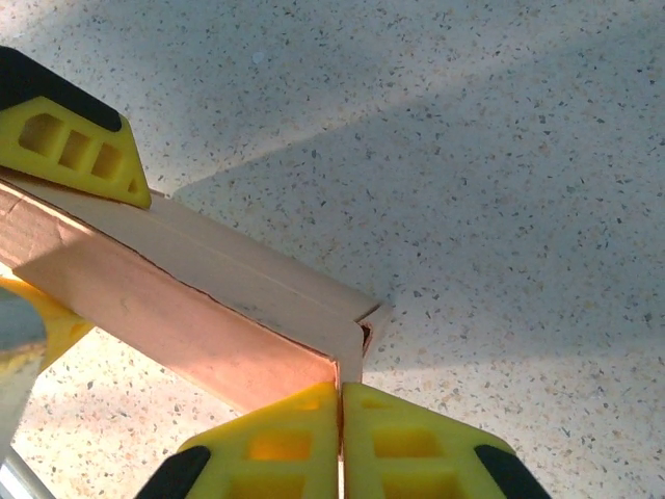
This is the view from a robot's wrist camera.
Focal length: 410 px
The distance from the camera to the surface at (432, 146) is 22 centimeters.
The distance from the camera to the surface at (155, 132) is 25 centimeters.
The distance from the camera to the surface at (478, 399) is 20 centimeters.
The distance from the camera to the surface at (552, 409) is 20 centimeters.
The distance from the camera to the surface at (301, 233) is 23 centimeters.
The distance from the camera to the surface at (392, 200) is 22 centimeters.
